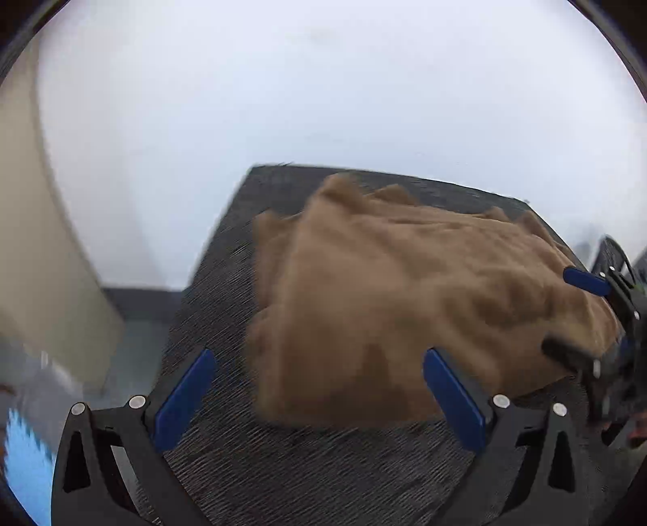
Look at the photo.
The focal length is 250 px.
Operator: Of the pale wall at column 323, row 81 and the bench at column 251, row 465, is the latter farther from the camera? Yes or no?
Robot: no
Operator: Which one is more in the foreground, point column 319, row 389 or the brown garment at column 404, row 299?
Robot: point column 319, row 389
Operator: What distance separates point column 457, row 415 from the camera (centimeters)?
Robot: 6.7 centimeters
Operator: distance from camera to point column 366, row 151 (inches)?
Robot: 18.6 inches
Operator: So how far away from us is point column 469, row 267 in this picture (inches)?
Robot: 8.2 inches
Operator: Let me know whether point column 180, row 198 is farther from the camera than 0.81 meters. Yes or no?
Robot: no
